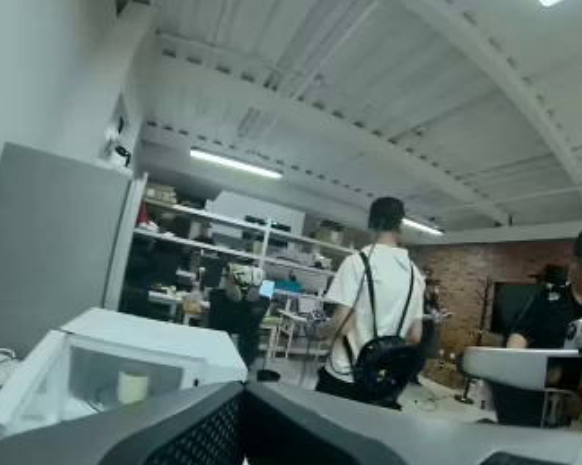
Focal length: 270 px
Distance (the pale cup at [132, 390], the point at [238, 372]) = 30 cm.
additional distance the point at [78, 270] beyond the open microwave at [153, 343] = 19 cm.
nearer to lens (the point at [238, 372] / the point at [36, 160]) = The point at [238, 372].
